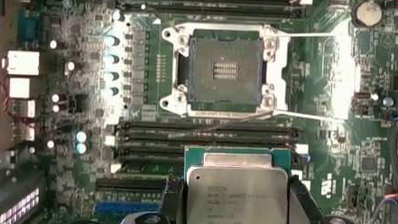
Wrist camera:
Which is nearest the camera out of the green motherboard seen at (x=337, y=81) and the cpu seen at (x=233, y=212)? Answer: cpu
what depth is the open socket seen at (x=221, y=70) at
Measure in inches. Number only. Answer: 11.3
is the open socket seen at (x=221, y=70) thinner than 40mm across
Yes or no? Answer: No
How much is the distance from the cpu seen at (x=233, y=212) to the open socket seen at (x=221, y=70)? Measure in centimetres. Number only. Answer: 15.0
